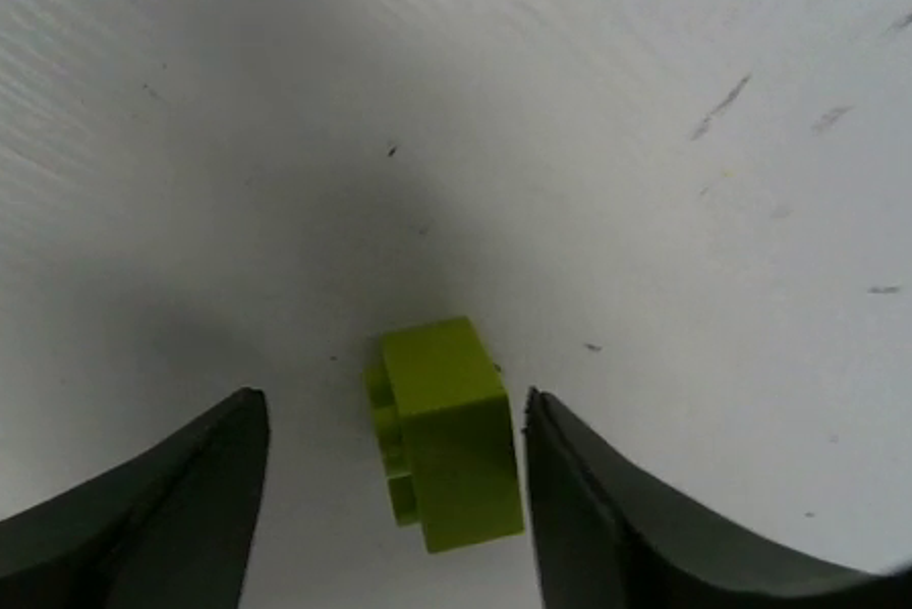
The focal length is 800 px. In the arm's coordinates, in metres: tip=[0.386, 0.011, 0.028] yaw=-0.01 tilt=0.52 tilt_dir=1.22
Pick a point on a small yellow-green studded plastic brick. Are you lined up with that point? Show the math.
Small yellow-green studded plastic brick: pixel (438, 398)
Spot straight below the gripper: (394, 408)
Error right in the picture: about 0.007 m
Error up in the picture: about 0.007 m
Picture right, in the arm's axes = (cos(yaw), sin(yaw)) = (cos(-0.01), sin(-0.01)) = (1.000, -0.010)
Picture up, in the arm's axes = (-sin(yaw), cos(yaw)) = (0.010, 1.000)
Move = error right * picture right + error up * picture up = 0.007 * (1.000, -0.010) + 0.007 * (0.010, 1.000) = (0.007, 0.007) m
Goal = tip + move = (0.386, 0.011) + (0.007, 0.007) = (0.393, 0.018) m
Length of the move = sqrt(0.007^2 + 0.007^2) = 0.010 m
Lined up (within 0.02 m)? 0.010 < 0.02, so yes
